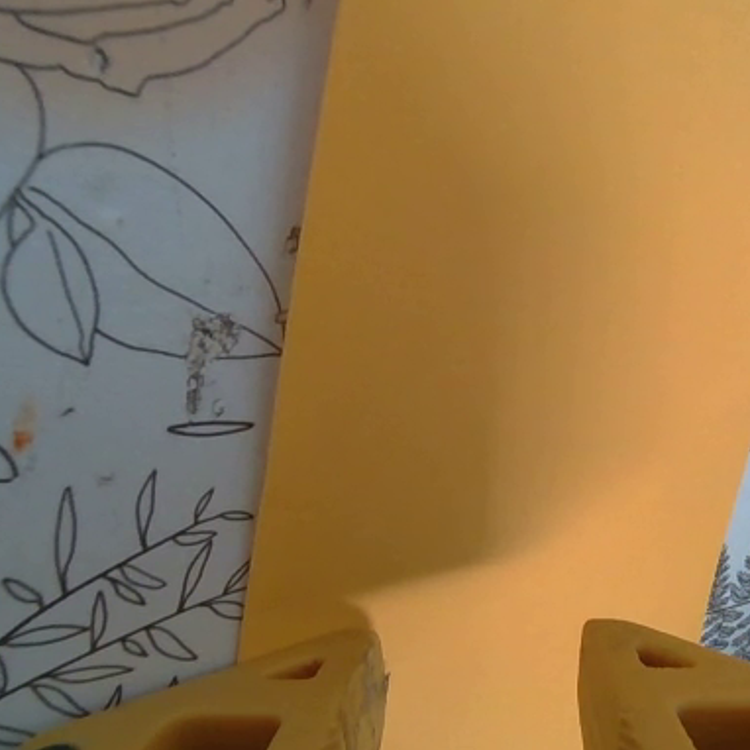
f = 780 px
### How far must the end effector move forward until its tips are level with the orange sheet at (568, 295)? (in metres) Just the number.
0.020

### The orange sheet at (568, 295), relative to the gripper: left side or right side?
right

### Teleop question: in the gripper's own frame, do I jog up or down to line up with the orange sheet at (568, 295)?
up

